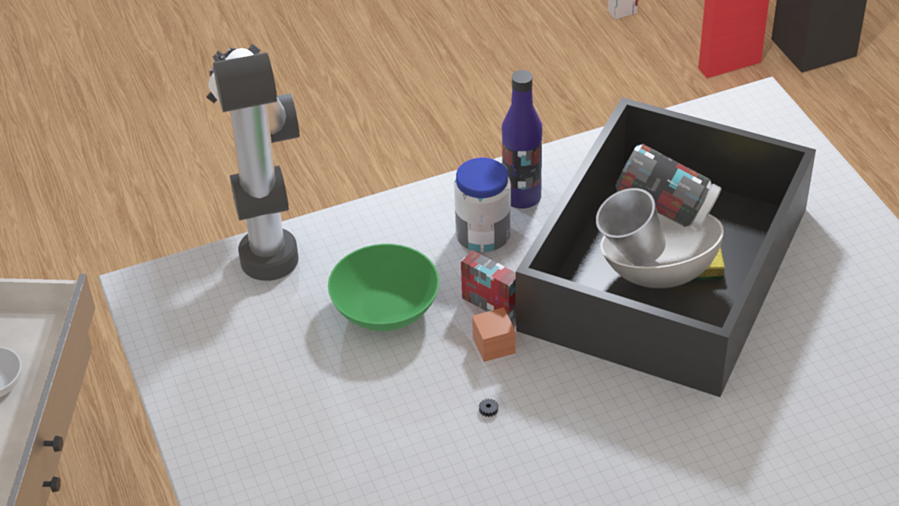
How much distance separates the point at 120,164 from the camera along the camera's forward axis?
12.409ft

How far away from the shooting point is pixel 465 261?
2.282 meters

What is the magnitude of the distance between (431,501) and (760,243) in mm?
659

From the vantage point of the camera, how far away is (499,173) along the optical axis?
7.677ft

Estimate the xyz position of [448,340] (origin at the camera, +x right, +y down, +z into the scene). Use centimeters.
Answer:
(-0.1, 12.2, 228.1)

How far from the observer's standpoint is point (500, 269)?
2269 mm

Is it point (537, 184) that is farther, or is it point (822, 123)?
point (822, 123)

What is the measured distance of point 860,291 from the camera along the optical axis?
2.324m

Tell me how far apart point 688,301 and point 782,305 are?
0.435 feet

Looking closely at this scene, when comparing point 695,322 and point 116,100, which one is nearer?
point 695,322

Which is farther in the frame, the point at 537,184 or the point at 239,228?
the point at 239,228

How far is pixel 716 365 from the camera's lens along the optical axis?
2.154m

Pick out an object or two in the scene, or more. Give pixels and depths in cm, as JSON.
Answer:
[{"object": "bottle", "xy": [522, 143], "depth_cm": 237.4}]

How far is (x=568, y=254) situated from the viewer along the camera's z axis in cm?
238.5

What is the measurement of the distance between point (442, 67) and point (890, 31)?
111.9 centimetres

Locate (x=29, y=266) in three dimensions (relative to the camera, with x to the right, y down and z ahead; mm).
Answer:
(-916, 28, 3556)

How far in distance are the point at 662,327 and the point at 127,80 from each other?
220.1 centimetres

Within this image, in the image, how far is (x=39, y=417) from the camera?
2.675m
